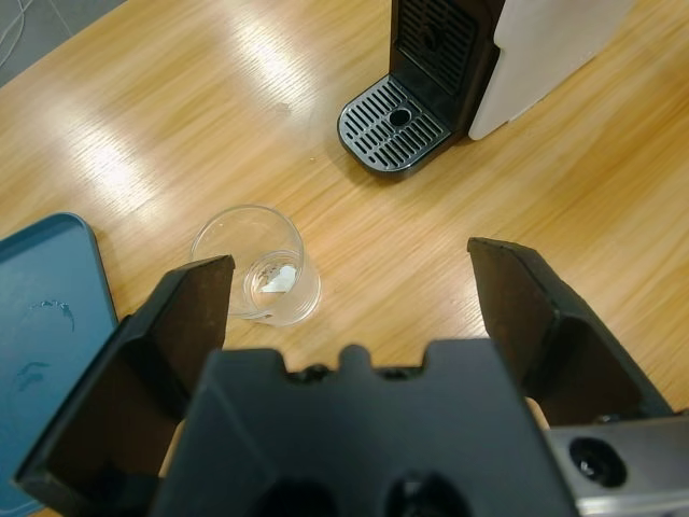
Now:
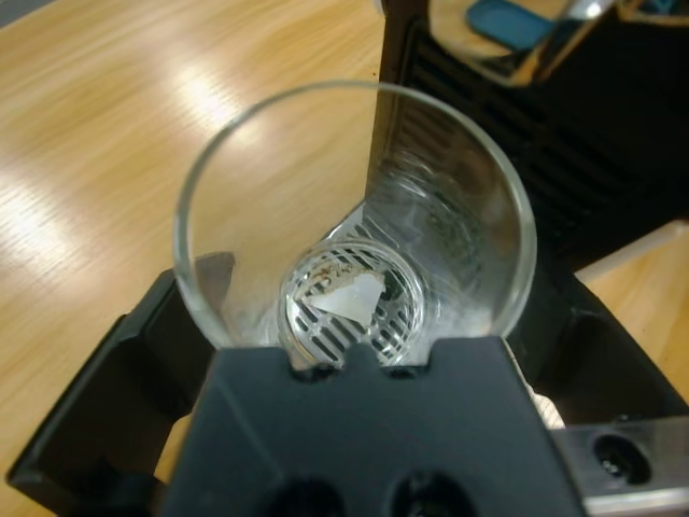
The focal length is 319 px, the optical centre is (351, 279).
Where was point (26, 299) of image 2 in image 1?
[210, 129]
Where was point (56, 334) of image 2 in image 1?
[227, 145]
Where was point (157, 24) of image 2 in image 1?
out of view
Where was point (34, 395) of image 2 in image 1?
[219, 172]
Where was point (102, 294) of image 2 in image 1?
[249, 128]
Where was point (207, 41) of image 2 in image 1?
out of view
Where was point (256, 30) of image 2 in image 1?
out of view
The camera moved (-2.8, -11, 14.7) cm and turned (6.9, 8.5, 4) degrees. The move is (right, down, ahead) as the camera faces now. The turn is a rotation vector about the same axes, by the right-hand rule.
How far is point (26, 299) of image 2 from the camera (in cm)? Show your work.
In image 1: (210, 129)
Lens distortion: too large to triangulate
Estimated depth ≈ 16.1 cm
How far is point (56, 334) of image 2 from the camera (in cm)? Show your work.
In image 1: (227, 145)
Lens distortion: small
Corrected for the turn = (227, 145) rotated by (-6.9, -8.5, -4) degrees = (167, 191)
Parallax in y = 191 - 334 = -143 px
Pixels from centre = 191 - 279 = -88 px
Depth = (focal length * move down - pixels from centre * move ahead) / parallax = (319 * (-11) - (-88) * 14.7) / (-143) = (-3509 - (-1293.6)) / (-143) = -2215.4 / (-143) = 15.5 cm
